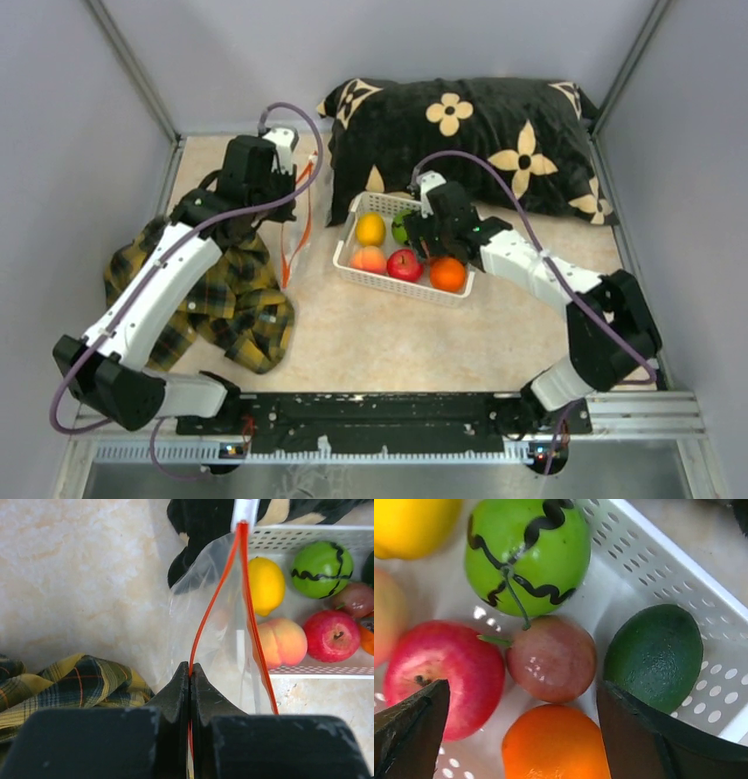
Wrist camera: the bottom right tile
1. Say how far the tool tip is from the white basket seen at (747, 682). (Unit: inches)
5.3 inches
